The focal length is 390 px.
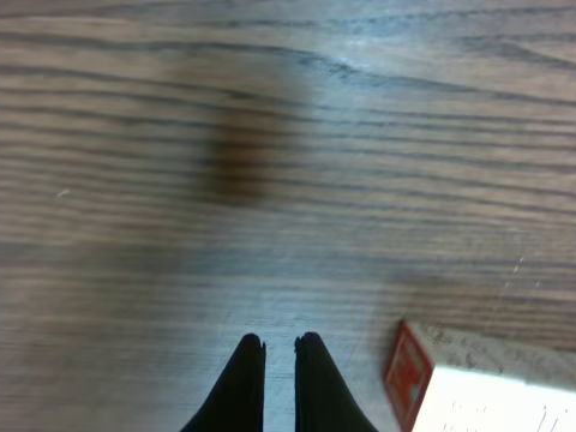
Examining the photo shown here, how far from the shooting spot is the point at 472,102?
0.424 feet

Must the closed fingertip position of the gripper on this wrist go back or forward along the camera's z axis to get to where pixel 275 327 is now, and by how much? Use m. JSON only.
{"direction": "forward", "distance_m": 0.051}

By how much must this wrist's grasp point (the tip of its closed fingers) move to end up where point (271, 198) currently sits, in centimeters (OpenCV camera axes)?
(-0.1, -4.0, 3.9)

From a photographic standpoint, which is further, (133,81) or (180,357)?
(180,357)

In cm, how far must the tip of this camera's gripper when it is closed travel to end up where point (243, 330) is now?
5.3

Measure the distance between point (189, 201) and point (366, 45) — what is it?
0.252ft

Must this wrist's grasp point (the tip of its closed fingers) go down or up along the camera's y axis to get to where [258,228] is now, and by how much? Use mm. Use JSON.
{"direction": "up", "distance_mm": 30}

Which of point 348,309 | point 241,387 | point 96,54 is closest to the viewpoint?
point 241,387

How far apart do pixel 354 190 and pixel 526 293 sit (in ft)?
0.253

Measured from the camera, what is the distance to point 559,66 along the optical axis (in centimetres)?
12.8

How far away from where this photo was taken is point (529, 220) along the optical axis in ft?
0.460

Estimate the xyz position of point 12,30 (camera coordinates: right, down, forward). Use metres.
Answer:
(-0.085, -0.058, 0.117)

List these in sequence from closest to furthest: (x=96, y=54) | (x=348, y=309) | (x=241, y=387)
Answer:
(x=241, y=387)
(x=96, y=54)
(x=348, y=309)

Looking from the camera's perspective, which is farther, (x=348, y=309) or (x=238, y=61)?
(x=348, y=309)

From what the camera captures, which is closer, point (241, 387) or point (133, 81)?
point (241, 387)

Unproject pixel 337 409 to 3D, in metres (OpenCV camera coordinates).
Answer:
(0.008, 0.031, 0.061)

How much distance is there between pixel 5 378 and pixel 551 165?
21.6 centimetres

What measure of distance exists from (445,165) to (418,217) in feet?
0.066

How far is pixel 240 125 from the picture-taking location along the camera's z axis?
12.7 cm

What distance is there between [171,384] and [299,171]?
0.318 feet

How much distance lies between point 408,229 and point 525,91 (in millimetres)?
58

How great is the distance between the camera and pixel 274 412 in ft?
0.500

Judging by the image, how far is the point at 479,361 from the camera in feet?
0.421

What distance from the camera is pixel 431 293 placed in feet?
0.477

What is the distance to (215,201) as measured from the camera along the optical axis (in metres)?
0.133

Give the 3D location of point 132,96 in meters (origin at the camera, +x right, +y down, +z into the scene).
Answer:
(-0.050, -0.038, 0.123)

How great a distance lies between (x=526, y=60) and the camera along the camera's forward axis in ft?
0.415
